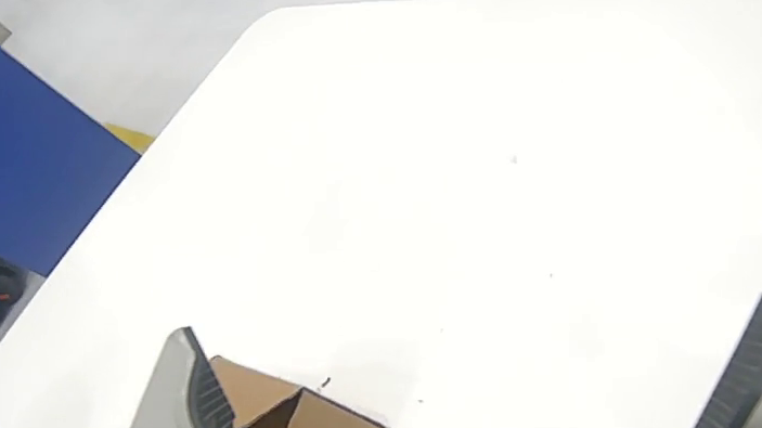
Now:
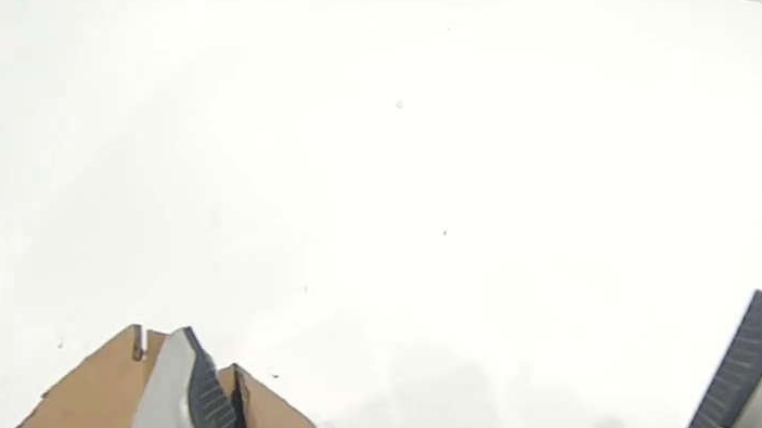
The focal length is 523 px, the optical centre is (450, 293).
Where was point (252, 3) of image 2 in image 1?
[382, 84]
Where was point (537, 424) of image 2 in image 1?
out of view
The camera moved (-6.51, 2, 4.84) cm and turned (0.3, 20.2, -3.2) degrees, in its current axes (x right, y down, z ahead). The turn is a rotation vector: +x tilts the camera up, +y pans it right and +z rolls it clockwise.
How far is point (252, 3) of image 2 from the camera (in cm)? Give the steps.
In image 1: (382, 84)
Lens distortion: too large to triangulate
Depth ≈ 40.0 cm
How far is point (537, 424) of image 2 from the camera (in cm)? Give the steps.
In image 1: out of view, so can't triangulate
Depth ≈ 22.3 cm
